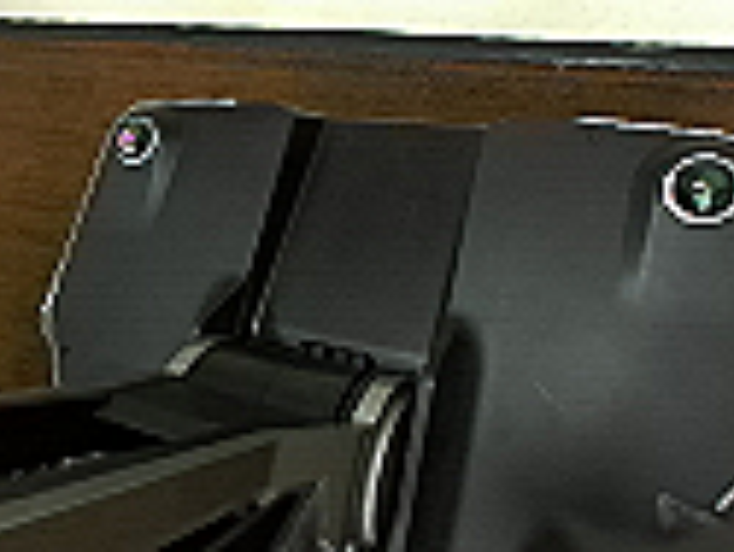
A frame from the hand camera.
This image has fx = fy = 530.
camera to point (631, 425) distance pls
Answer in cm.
Approx. 36.5 cm.

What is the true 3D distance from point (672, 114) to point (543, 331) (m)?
Approx. 0.428 m.

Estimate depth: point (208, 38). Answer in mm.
Approx. 939 mm.

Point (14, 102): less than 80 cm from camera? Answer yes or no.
No.

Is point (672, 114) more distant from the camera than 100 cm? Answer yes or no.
No.

